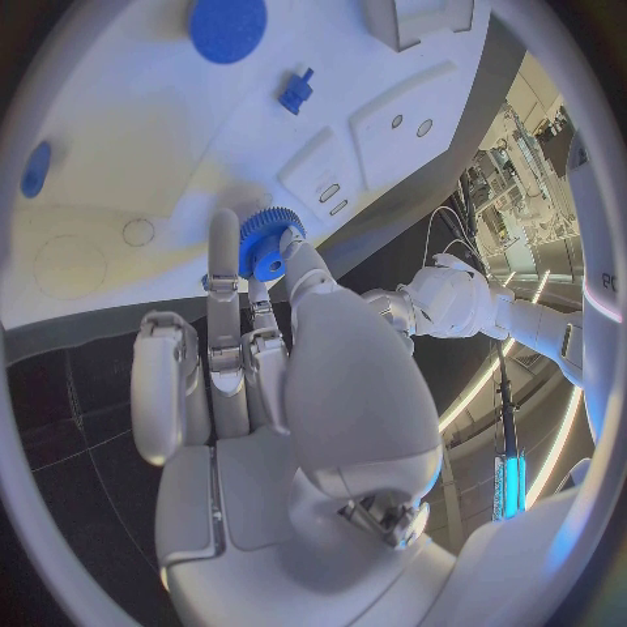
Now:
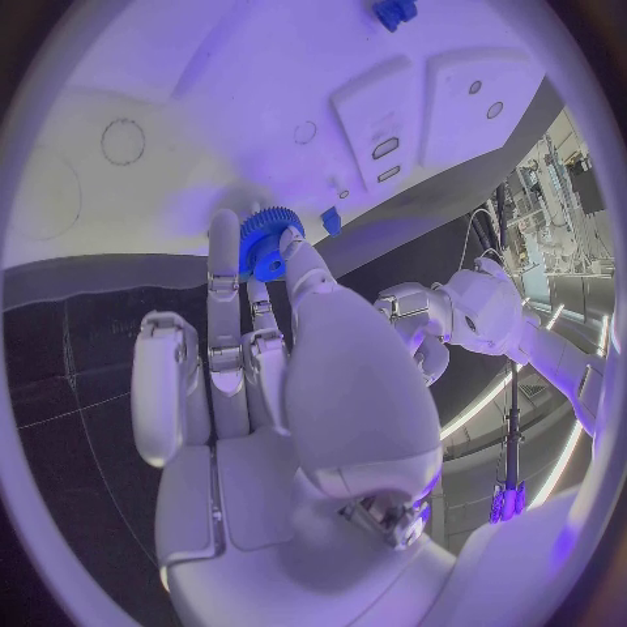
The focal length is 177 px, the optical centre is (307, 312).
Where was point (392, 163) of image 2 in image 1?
[339, 200]
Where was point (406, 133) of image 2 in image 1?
[344, 177]
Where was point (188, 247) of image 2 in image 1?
[186, 295]
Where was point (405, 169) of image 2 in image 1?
[352, 199]
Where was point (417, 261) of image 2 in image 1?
[392, 264]
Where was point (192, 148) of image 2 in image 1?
[186, 232]
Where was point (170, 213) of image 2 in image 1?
[172, 274]
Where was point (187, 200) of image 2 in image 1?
[184, 263]
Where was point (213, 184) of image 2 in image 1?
[202, 250]
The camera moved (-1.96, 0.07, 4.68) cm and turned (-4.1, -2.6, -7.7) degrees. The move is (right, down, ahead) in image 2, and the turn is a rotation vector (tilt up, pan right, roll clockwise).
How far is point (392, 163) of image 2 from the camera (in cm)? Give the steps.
Same point in image 1: (339, 200)
Lens distortion: too large to triangulate
Depth by eye: about 13.3 cm
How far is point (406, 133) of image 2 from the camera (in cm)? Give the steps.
Same point in image 1: (344, 177)
Lens distortion: too large to triangulate
Depth by eye: about 10.1 cm
